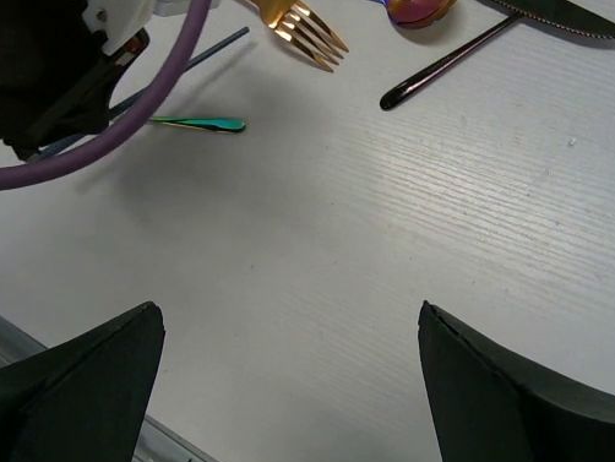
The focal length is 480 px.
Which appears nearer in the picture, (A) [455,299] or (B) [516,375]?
(B) [516,375]

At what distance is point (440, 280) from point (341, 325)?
70 millimetres

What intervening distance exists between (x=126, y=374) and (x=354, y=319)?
0.691ft

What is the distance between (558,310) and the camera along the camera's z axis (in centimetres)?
27.4

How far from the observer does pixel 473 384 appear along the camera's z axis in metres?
0.098

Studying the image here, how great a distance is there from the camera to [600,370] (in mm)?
262

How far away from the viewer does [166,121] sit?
1.256 feet

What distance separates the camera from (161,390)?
351 millimetres

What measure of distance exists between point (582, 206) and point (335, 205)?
151mm

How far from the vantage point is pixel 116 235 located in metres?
0.384

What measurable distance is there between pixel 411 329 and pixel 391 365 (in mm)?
27

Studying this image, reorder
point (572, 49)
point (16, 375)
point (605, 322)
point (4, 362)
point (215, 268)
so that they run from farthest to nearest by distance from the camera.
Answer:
point (4, 362) > point (215, 268) > point (572, 49) > point (605, 322) > point (16, 375)

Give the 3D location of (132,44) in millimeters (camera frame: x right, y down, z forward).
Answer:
(-89, -95, 251)

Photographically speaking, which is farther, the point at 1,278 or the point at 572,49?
the point at 1,278

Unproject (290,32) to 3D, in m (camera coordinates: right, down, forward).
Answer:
(-0.012, -0.138, 0.343)

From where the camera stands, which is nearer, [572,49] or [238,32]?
[572,49]

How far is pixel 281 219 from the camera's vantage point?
1.116 feet

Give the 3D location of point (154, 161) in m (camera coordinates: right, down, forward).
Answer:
(-0.120, -0.055, 0.383)

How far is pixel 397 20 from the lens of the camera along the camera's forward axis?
323 mm

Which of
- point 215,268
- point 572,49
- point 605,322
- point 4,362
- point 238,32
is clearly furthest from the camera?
point 4,362

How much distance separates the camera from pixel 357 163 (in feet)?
1.078

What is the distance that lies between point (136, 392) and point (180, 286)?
9.46 inches

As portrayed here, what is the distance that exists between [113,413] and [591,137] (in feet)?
0.959
